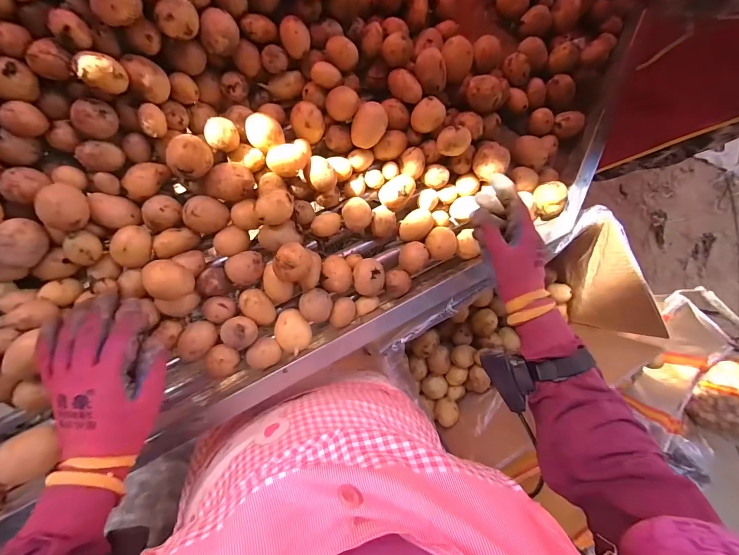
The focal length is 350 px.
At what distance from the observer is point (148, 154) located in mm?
409

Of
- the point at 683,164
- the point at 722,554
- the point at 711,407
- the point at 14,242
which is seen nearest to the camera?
the point at 722,554

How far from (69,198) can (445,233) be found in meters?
0.43

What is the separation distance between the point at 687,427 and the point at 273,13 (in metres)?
1.79

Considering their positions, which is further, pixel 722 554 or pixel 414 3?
pixel 414 3

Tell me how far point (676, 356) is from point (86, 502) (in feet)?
3.56

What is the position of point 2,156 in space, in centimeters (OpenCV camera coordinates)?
(-38.2, -12.6, 36.5)

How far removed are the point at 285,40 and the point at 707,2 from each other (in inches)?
18.57

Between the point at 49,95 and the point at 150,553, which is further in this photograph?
the point at 49,95

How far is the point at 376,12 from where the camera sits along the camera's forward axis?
483 millimetres

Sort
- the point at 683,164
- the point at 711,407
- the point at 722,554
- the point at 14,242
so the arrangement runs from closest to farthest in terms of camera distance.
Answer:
the point at 722,554 < the point at 14,242 < the point at 711,407 < the point at 683,164

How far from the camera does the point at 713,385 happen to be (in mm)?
1179

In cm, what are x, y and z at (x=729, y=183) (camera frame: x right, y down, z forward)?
(140.8, -36.8, 136.9)

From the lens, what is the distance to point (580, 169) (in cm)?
51.2

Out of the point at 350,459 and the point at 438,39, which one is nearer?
the point at 350,459

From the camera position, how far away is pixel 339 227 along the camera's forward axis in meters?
0.47

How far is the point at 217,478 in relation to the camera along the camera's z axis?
341mm

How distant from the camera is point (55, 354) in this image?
0.33 metres

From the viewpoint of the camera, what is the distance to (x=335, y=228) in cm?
47.4

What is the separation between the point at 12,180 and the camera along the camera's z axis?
0.36 meters

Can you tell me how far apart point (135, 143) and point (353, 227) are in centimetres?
26.9

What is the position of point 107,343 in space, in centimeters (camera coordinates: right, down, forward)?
(-24.7, 6.2, 32.9)

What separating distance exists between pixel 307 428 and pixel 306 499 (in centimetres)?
13.4
